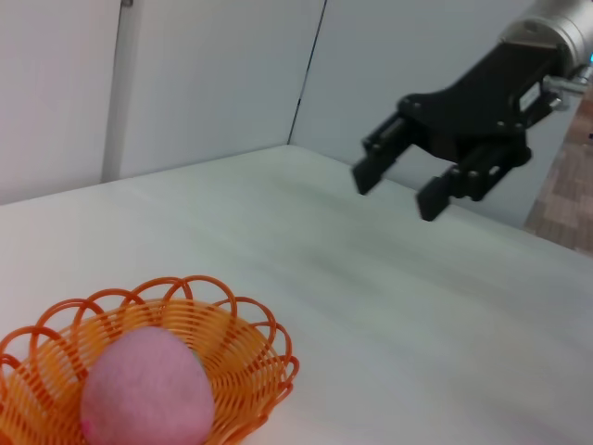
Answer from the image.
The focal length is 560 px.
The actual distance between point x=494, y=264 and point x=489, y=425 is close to 12.6 in.
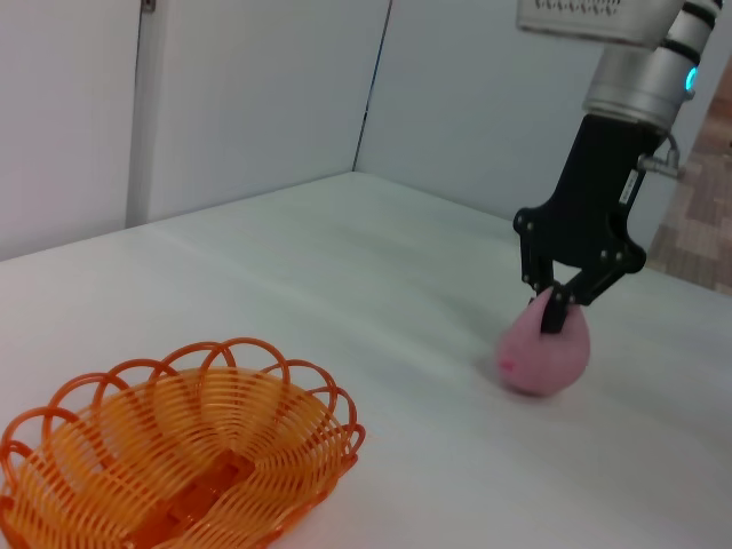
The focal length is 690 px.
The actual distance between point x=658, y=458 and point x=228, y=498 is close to 11.4 in.
